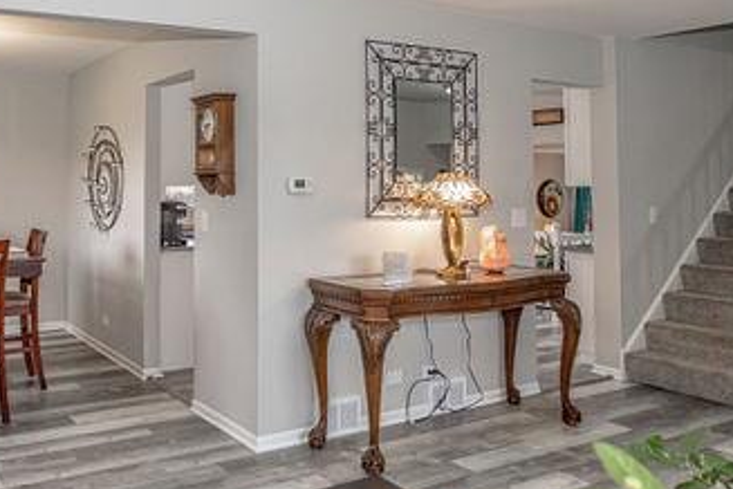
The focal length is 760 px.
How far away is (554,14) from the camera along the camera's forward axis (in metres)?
4.94

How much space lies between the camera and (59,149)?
7160mm

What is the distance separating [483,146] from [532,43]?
83 centimetres

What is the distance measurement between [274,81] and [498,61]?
1644 mm

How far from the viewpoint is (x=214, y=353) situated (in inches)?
173

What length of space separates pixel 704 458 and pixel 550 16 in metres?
4.50

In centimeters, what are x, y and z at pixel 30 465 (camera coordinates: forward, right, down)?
(347, -166, 109)

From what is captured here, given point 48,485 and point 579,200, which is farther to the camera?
point 579,200

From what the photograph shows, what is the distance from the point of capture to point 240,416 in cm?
409

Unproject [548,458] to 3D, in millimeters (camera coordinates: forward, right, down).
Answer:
(3892, 897, 1085)

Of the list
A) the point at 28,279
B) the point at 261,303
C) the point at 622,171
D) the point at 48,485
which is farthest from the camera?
the point at 622,171

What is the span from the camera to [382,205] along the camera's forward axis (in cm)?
443

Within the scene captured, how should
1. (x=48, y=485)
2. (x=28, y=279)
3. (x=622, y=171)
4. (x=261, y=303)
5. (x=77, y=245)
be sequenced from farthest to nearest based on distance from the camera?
(x=77, y=245)
(x=622, y=171)
(x=28, y=279)
(x=261, y=303)
(x=48, y=485)

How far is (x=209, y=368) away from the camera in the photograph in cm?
442

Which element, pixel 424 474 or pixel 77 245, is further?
pixel 77 245

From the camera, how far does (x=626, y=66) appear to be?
5772mm

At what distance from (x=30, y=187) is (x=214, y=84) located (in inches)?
138

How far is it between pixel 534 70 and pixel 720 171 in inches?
87.5

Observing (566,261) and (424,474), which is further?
(566,261)

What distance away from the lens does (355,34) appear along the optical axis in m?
4.35

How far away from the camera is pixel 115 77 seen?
600cm

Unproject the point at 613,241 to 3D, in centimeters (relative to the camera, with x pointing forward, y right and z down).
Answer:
(577, 173, 0)

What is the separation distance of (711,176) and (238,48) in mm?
4119
